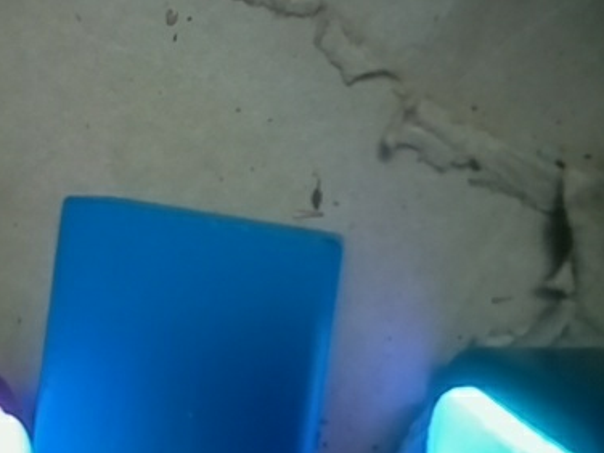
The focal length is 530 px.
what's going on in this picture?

a blue block sits on a worn, cracked greyish surface, with brightly lit gripper parts showing at the bottom corners.

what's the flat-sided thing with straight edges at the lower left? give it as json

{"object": "blue block"}

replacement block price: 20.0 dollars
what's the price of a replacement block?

a replacement block costs 20.0 dollars.

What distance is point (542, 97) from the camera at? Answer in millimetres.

69 mm

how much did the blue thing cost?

can't tell from the photo

